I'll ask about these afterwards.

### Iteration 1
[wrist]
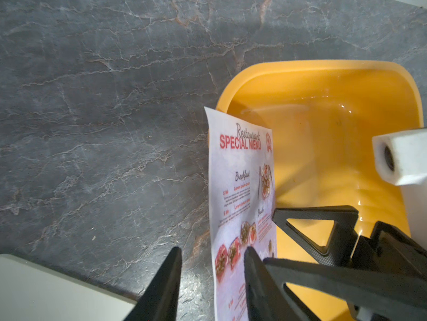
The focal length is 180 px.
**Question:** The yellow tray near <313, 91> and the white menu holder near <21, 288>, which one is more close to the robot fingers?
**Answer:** the white menu holder


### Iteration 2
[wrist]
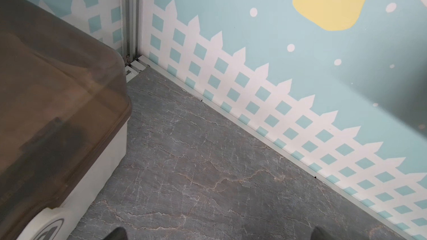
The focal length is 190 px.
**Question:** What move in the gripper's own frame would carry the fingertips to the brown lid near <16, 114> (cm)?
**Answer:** left: 14.2 cm / up: 3.7 cm / forward: 6.3 cm

